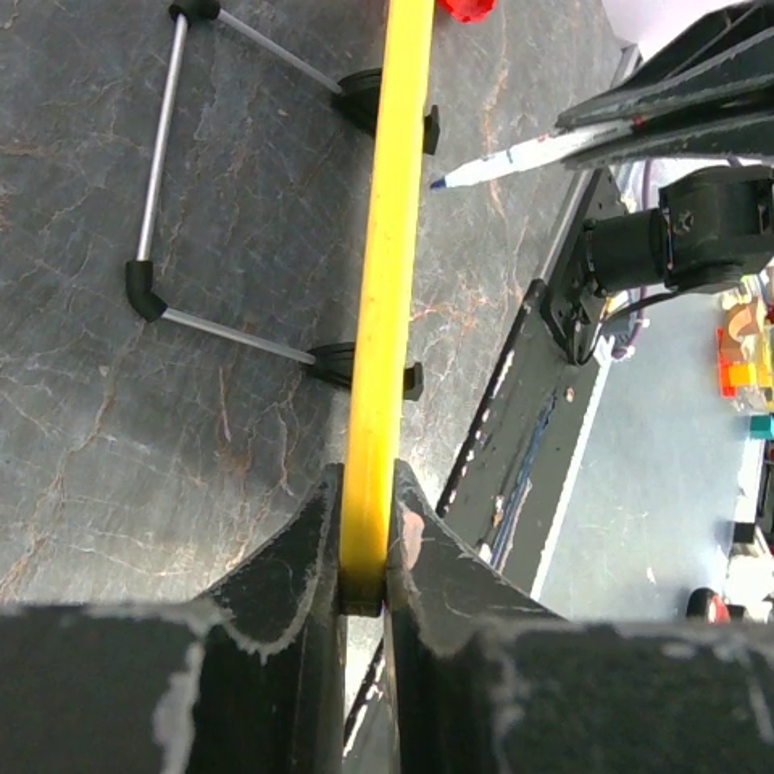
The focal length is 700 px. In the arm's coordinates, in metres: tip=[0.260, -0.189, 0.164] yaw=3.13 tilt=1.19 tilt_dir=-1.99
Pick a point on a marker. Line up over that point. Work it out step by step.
Marker: pixel (549, 149)
Going straight down, the gripper lands at: (64, 481)
Offset right in the image: about 0.125 m
Offset up in the image: about 0.127 m
Image right, in the arm's axes = (cos(yaw), sin(yaw)) = (cos(3.13), sin(3.13)) = (-1.000, 0.012)
Image up, in the arm's axes = (-sin(yaw), cos(yaw)) = (-0.012, -1.000)
Move = offset right * image right + offset up * image up = 0.125 * (-1.000, 0.012) + 0.127 * (-0.012, -1.000) = (-0.127, -0.126) m
Target = tip + move = (0.260, -0.189) + (-0.127, -0.126) = (0.133, -0.315) m
Distance to move = sqrt((-0.127)^2 + (-0.126)^2) = 0.179 m
Lined up already (within 0.02 m)? 0.179 >= 0.02, so no
